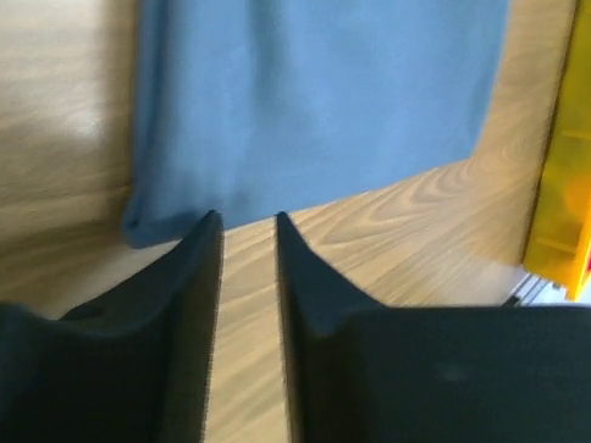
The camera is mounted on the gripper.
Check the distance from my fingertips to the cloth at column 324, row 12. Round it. 9 centimetres.
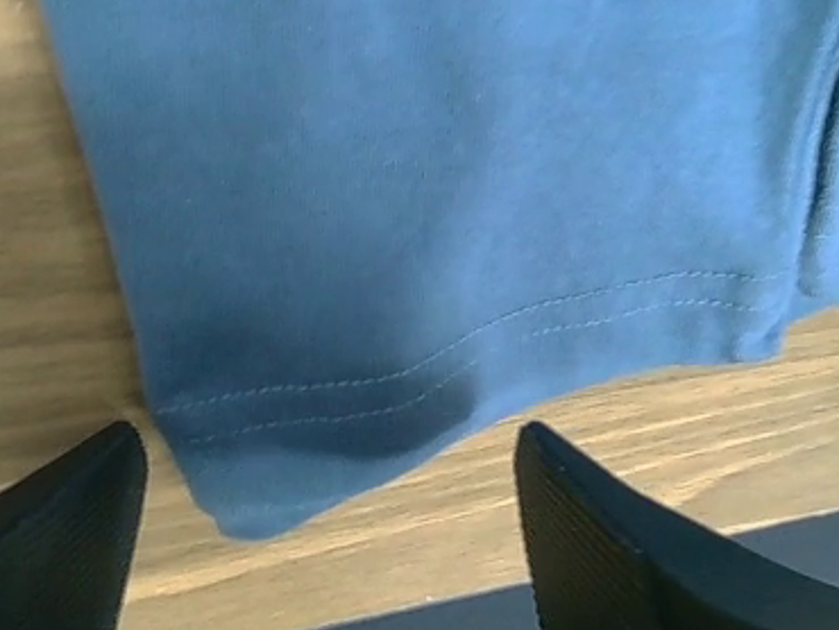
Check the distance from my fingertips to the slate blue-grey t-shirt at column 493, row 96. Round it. 6 centimetres.
